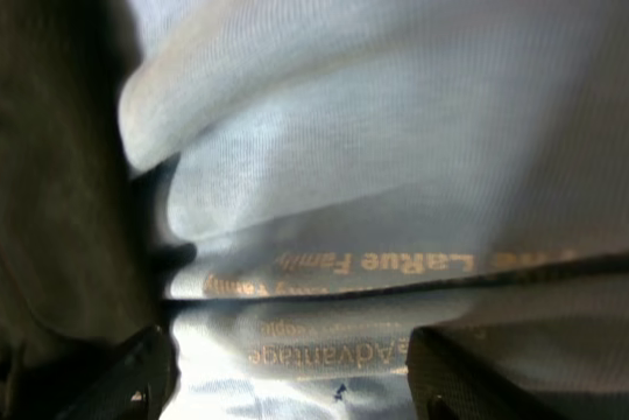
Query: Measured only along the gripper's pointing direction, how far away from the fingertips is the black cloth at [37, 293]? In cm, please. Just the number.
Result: 2.4
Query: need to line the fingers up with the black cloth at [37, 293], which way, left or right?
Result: left
